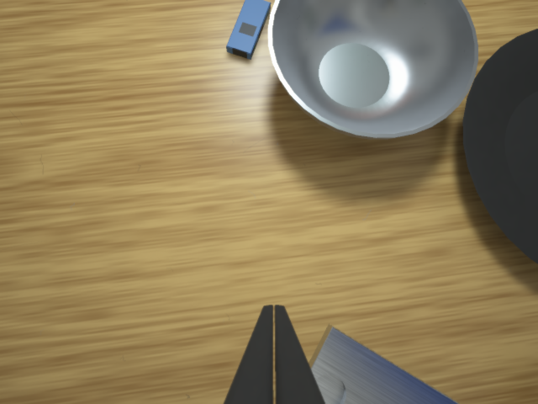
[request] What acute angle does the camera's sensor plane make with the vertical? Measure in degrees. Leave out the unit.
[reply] 79
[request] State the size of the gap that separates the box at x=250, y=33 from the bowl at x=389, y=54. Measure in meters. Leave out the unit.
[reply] 0.03
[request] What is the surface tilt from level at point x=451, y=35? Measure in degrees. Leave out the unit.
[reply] 63
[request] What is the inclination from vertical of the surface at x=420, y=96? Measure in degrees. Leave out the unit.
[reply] 47
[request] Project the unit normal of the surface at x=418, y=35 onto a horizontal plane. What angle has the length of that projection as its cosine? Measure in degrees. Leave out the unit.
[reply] 45
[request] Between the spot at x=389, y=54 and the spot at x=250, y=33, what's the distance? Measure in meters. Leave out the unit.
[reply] 0.14
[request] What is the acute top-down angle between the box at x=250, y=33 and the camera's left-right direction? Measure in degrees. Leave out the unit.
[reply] 72
